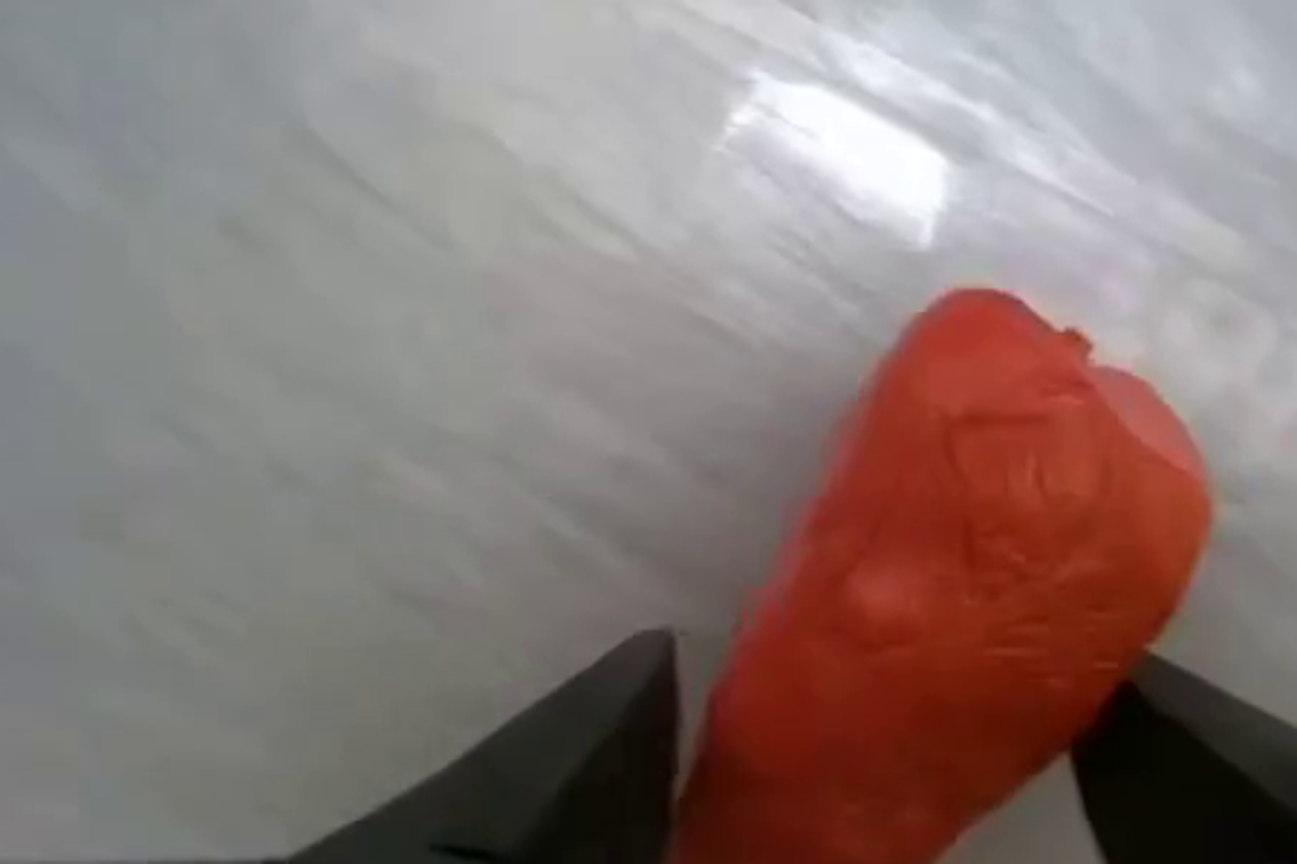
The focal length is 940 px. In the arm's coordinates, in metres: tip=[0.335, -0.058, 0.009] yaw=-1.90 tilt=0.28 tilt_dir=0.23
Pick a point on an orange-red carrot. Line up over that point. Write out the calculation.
Orange-red carrot: at (931, 654)
Spot straight below the gripper: (865, 671)
Gap right in the image ≈ 0.007 m
Gap up in the image ≈ 0.009 m
Image right, in the arm's axes = (cos(yaw), sin(yaw)) = (cos(-1.90), sin(-1.90)) = (-0.323, -0.946)
Image up, in the arm's axes = (-sin(yaw), cos(yaw)) = (0.946, -0.323)
Move = gap right * image right + gap up * image up = 0.007 * (-0.323, -0.946) + 0.009 * (0.946, -0.323) = (0.006, -0.010) m
Target = tip + move = (0.335, -0.058) + (0.006, -0.010) = (0.341, -0.068) m
Length of the move = sqrt(0.006^2 + (-0.010)^2) = 0.012 m
Lined up to begin with (within 0.02 m)? 0.012 < 0.02, so yes
